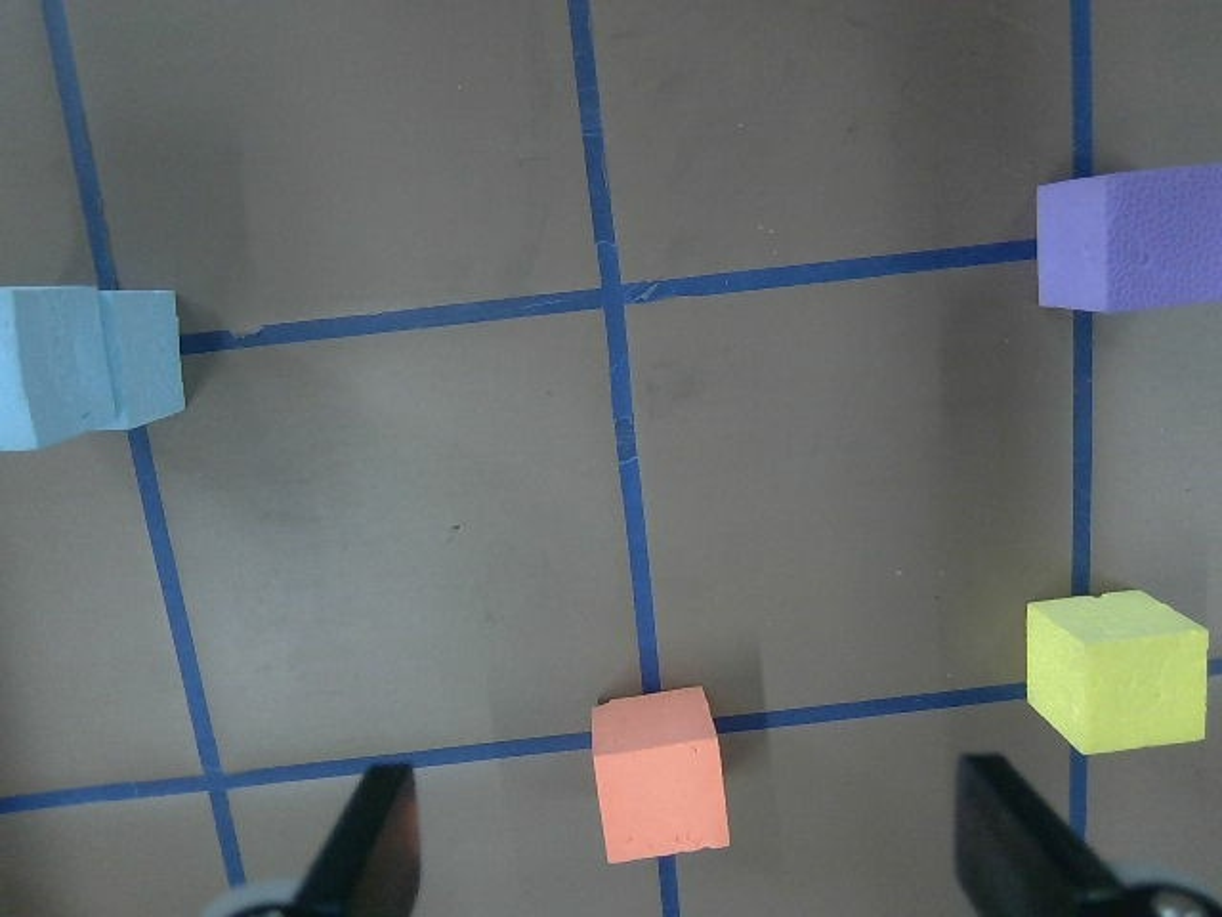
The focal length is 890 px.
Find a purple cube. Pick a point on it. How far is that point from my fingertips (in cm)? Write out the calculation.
Where the fingertips would meet: at (680, 778), depth ≈ 16.0 cm
Purple cube: at (1131, 239), depth ≈ 38.2 cm
Forward = object depth - fingertip depth = 38.2 - 16.0 = 22.2 cm
Right of the fingertips ≈ 21.1 cm
Down from the fingertips ≈ -15.2 cm
Straight-line distance = √(forward² + right² + down²) = √(22.2² + 21.1² + (-15.2)²) = 34.2 cm
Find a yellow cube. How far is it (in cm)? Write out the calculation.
Location: (1117, 677)
Opposite edges: (1117, 593), (1117, 749)
Apparent size = 749 - 593 = 156 px
Actual size ≈ 8.2 cm
Distance = focal length · actual size / apparent size = 890 · 8.2 / 156 = 46.8 cm
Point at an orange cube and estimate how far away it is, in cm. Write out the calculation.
Location: (655, 740)
Opposite edges: (648, 695), (670, 852)
Apparent size = √((670 - 648)² + (852 - 695)²) = 159 px
Actual size ≈ 7.7 cm
Distance = focal length · actual size / apparent size = 890 · 7.7 / 159 = 43.1 cm
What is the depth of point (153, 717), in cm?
48.3
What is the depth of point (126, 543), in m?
0.463
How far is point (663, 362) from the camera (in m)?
0.450
